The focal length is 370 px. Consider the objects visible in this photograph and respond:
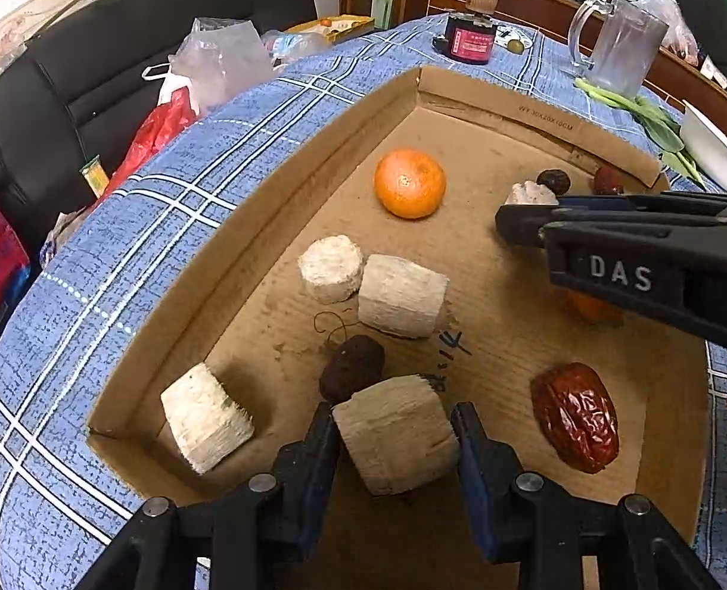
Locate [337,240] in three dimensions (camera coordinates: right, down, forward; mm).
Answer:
(-11, -23, 153)

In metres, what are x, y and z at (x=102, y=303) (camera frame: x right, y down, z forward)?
(-0.126, 0.002, 0.144)

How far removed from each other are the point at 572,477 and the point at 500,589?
5.2cm

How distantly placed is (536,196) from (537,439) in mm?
113

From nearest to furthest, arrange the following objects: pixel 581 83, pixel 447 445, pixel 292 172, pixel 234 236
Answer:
1. pixel 447 445
2. pixel 234 236
3. pixel 292 172
4. pixel 581 83

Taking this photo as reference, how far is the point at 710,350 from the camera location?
143 mm

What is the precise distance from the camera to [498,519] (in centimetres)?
6.3

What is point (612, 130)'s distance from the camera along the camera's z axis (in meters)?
0.29

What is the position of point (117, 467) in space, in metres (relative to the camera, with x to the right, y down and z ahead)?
(-0.076, 0.050, 0.083)

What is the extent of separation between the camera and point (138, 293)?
0.15 meters

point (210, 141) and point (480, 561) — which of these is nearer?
point (480, 561)

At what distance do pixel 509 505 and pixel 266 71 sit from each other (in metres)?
0.80

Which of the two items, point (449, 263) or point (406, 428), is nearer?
point (406, 428)

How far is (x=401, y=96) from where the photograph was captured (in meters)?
0.23

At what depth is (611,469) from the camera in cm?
11.4

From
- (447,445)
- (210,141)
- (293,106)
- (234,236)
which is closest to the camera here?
(447,445)

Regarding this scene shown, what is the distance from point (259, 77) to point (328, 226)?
63.0cm

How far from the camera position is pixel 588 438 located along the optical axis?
4.12 inches

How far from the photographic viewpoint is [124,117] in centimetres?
67.9

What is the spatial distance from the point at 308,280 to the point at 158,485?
0.09 metres

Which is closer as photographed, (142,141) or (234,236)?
(234,236)

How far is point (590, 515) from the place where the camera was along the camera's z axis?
0.06 m

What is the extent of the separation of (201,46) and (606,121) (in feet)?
2.11
